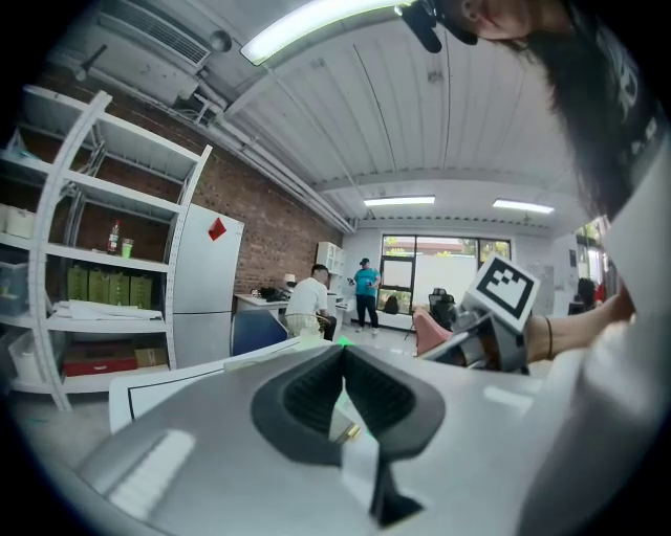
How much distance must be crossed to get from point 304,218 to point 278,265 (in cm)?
114.6

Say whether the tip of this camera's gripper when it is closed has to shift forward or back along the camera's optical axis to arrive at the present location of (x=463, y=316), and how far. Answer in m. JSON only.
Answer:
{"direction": "forward", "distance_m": 0.043}

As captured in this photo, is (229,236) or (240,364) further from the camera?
(229,236)

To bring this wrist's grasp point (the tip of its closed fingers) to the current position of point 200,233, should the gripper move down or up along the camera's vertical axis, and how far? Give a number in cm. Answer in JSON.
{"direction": "up", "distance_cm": 32.8}

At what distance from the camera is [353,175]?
2522mm

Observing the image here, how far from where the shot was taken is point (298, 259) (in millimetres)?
3001

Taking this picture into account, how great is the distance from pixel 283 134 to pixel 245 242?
1.586 metres

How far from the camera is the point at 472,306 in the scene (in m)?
0.138

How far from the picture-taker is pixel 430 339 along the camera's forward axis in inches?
54.70

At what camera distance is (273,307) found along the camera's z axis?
5.932 ft

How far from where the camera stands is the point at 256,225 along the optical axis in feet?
6.937

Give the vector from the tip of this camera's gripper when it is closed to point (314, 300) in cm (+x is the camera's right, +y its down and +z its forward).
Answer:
(-28.7, 30.3, 157.4)

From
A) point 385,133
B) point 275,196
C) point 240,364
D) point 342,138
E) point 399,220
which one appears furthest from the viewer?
point 399,220

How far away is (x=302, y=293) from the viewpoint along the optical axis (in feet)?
5.538

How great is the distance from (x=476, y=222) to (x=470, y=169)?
2.100m

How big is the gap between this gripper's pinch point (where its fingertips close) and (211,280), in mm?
1491

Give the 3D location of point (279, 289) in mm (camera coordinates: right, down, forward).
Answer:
(-813, 286, 2046)

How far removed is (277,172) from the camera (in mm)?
1968

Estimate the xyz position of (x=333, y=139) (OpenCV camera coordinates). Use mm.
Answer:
(-77, -1734, 1777)

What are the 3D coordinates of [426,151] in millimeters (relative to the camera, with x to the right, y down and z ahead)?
(1181, -1606, 1706)

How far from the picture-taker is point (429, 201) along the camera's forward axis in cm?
229.0

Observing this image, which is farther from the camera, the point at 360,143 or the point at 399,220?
the point at 399,220

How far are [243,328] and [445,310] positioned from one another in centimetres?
323.5

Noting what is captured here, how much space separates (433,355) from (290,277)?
8.307 ft

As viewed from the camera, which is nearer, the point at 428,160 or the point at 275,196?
the point at 428,160

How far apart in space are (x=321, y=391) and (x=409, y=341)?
3.614 meters

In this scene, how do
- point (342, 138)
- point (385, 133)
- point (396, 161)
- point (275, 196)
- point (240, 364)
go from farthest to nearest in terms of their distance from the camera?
point (275, 196), point (396, 161), point (342, 138), point (385, 133), point (240, 364)
